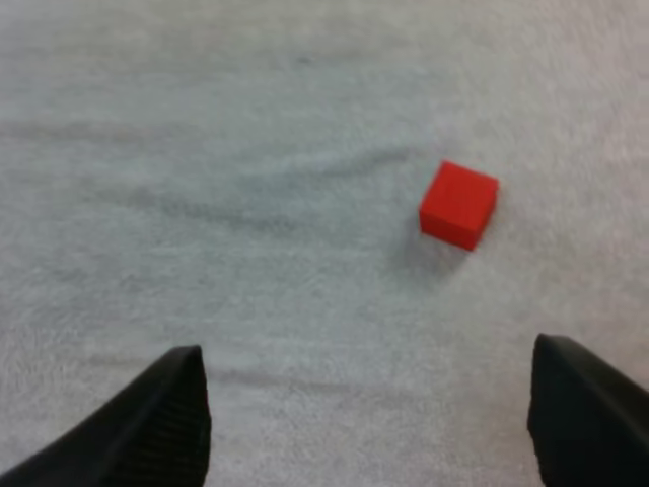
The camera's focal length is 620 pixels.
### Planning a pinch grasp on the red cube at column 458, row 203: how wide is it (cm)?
4.2

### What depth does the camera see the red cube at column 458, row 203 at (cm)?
39.2

